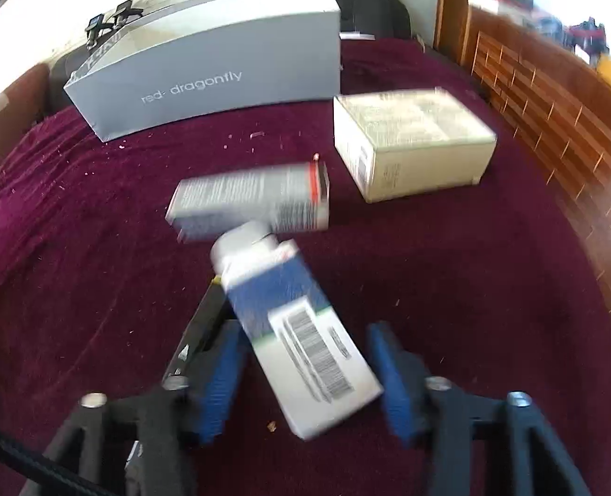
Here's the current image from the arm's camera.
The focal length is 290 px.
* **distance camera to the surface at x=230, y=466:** 0.101 meters
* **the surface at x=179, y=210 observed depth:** 0.154 meters
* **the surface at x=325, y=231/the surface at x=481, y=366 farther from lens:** The surface at x=325, y=231
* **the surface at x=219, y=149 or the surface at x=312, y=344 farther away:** The surface at x=219, y=149
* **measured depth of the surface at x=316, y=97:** 0.258 meters
